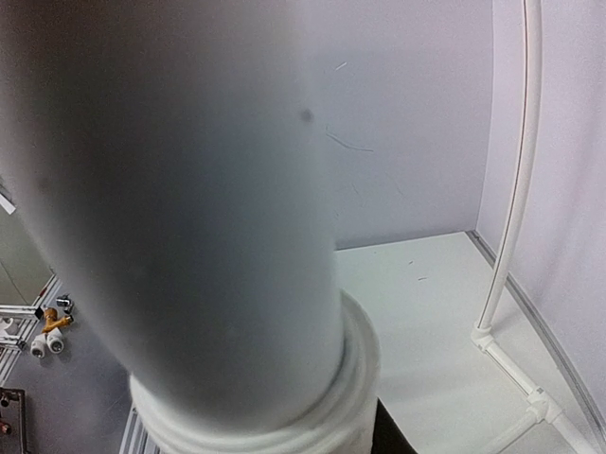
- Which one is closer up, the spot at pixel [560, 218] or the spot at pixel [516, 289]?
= spot at pixel [560, 218]
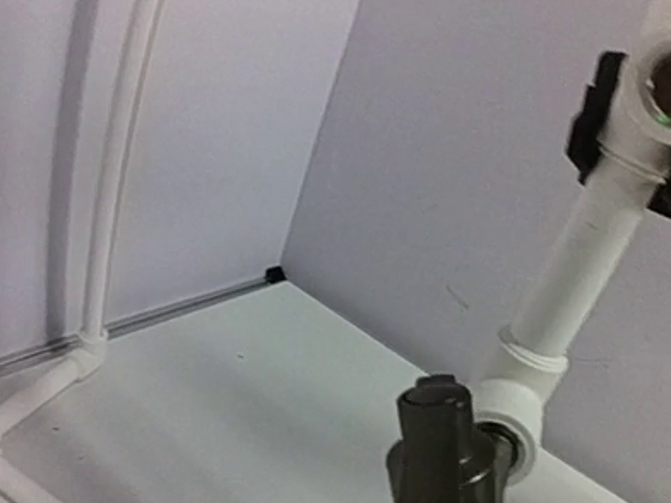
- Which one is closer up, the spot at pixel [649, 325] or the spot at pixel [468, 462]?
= spot at pixel [468, 462]
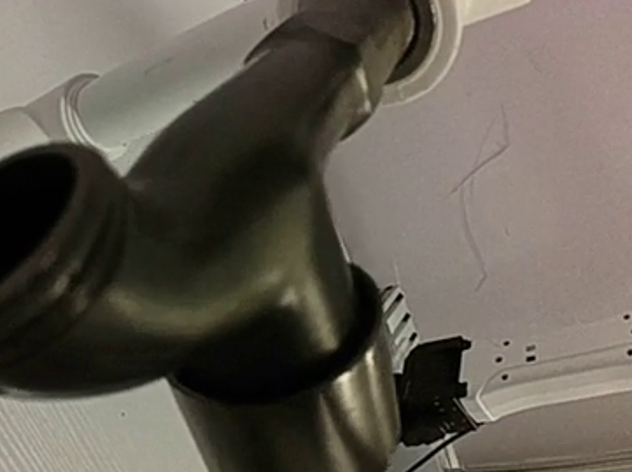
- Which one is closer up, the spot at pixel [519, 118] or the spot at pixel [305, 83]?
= spot at pixel [305, 83]
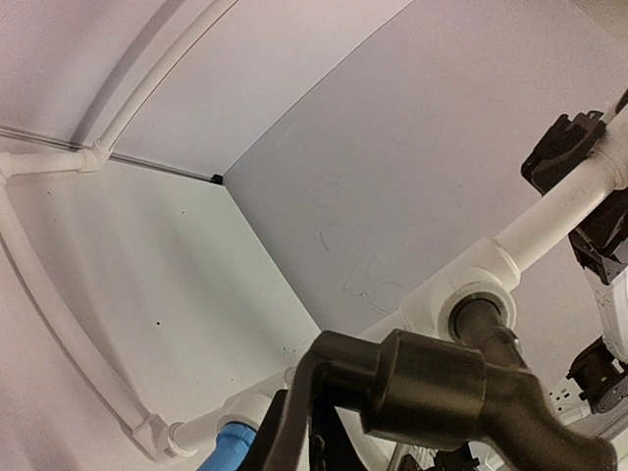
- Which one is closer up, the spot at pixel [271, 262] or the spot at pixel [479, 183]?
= spot at pixel [479, 183]
